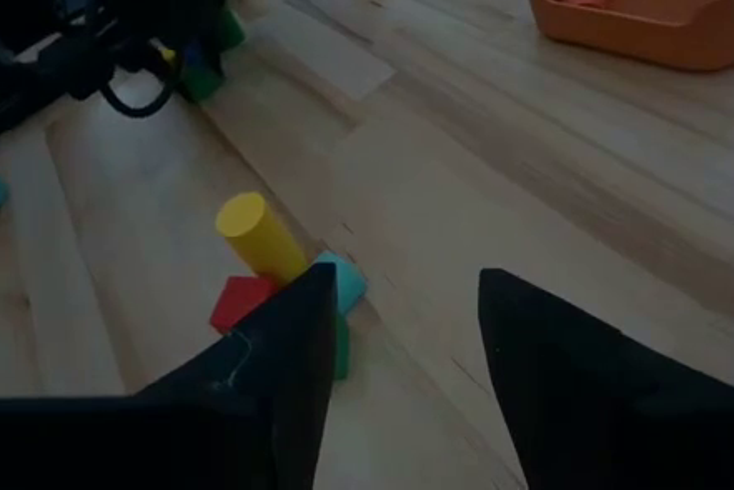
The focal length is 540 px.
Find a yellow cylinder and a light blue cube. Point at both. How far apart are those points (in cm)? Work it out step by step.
Yellow cylinder: pixel (260, 239), depth ≈ 28.5 cm
Light blue cube: pixel (348, 275), depth ≈ 30.0 cm
Gap across the image ≈ 5.1 cm
Depth gap = 30.0 - 28.5 = 1.5 cm
Distance = √(gap across the image² + depth gap²) = √(5.1² + 1.5²) = 5.3 cm
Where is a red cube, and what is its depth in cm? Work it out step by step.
Location: (248, 290)
Edges: (210, 320), (260, 279)
Size in the image = √((260 - 210)² + (320 - 279)²) = 65 px
Real size ≈ 3.4 cm
Distance from the camera = focal length × real size / size in the image = 540 × 3.4 / 65 = 28.2 cm
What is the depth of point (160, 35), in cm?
39.8
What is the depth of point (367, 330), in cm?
28.9
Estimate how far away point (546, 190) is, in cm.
31.0
